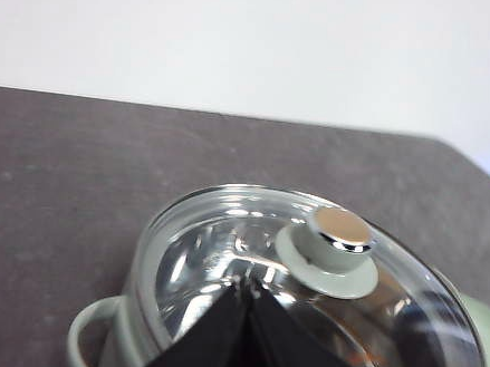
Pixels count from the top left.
How much left-right adjustment before the fingers are lined up with the lid at x=347, y=281? Use mm. 61 millimetres right
How far past the fingertips, in the pointing direction, is the lid at x=347, y=281? Use mm. approx. 152 millimetres
